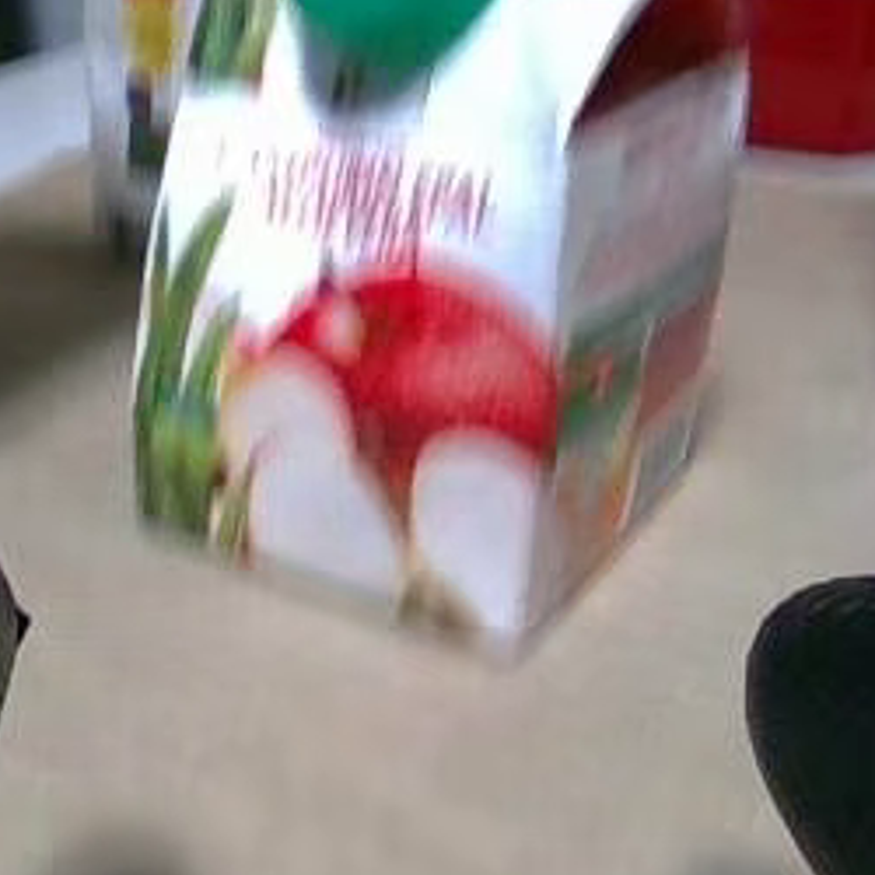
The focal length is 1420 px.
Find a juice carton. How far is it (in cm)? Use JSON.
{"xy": [432, 166], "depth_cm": 17.5}
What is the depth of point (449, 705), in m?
0.183
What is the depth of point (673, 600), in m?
0.203
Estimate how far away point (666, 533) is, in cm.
21.9
